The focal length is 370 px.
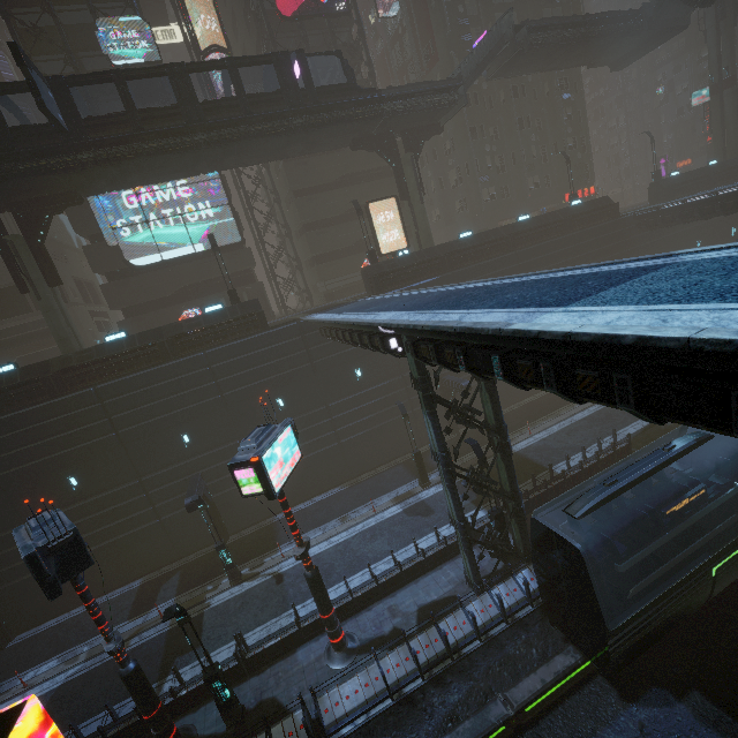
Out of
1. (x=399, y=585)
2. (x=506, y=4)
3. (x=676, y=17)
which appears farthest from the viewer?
(x=506, y=4)

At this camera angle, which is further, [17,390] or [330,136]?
[330,136]

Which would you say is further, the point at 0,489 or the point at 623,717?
the point at 0,489

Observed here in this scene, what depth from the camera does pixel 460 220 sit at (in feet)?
137

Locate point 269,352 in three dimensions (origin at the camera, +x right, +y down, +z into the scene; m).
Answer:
(-6.36, -1.07, 23.52)

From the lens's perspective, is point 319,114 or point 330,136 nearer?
point 319,114

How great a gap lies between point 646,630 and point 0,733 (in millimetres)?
18875

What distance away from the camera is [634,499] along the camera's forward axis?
1328 cm

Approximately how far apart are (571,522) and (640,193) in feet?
251

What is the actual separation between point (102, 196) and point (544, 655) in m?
38.3

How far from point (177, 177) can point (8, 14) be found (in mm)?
14876

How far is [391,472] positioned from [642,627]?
1651cm

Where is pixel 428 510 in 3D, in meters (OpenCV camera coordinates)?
(3.39, 8.07, 21.08)

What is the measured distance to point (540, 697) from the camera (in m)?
11.6

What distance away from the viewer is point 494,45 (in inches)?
1066

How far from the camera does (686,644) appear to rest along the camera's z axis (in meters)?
12.4

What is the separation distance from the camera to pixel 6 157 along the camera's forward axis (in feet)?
60.3

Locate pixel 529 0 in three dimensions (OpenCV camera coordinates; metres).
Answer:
(16.69, -38.22, 38.28)

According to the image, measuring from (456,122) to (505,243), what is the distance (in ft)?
56.5

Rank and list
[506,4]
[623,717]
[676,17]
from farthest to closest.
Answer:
1. [506,4]
2. [676,17]
3. [623,717]

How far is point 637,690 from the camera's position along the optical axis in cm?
1162

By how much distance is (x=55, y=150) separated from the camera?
19031 millimetres

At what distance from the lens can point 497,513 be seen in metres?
15.6
